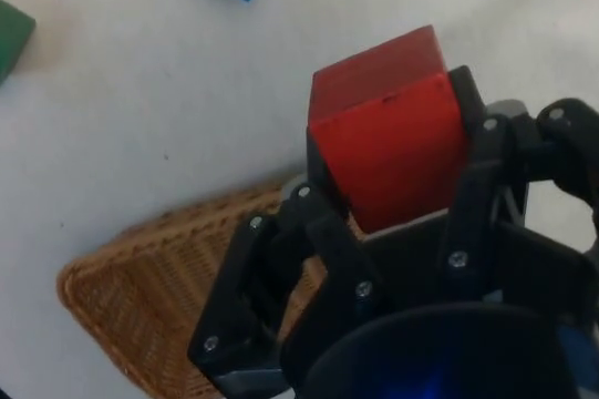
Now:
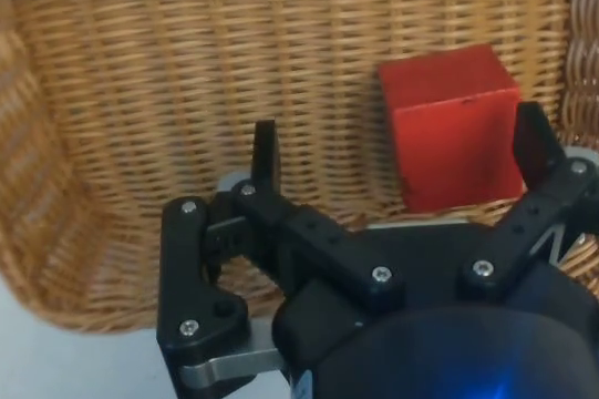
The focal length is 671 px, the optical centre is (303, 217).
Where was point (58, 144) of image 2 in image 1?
[153, 314]
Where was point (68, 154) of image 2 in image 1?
[159, 317]
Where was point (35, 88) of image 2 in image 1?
[136, 292]
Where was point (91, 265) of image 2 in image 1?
[185, 369]
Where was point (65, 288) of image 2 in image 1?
[175, 386]
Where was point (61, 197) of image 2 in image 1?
[161, 339]
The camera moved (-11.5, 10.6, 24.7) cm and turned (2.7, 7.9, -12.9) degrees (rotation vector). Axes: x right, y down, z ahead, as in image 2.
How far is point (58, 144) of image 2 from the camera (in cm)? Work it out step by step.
In image 1: (153, 314)
Lens distortion: small
With the camera's turn undone = (153, 314) rotated by (-2.7, -7.9, 12.9) degrees = (29, 303)
Shift in y = 303 − 144 = 159 px
Pixels from centre = 303 − 217 = 86 px
Depth = (focal length × move down − pixels from centre × move ahead) / shift = (671 × 10.6 − 86 × 24.7) / 159 = (7112.6 − 2124.2) / 159 = 4988.4 / 159 = 31.4 cm
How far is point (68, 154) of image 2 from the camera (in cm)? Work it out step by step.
In image 1: (159, 317)
Lens distortion: small
With the camera's turn undone = (159, 317) rotated by (-2.7, -7.9, 12.9) degrees = (34, 307)
Shift in y = 307 − 154 = 153 px
Pixels from centre = 307 − 217 = 90 px
Depth = (focal length × move down − pixels from centre × move ahead) / shift = (671 × 10.6 − 90 × 24.7) / 153 = (7112.6 − 2223) / 153 = 4889.6 / 153 = 32.0 cm
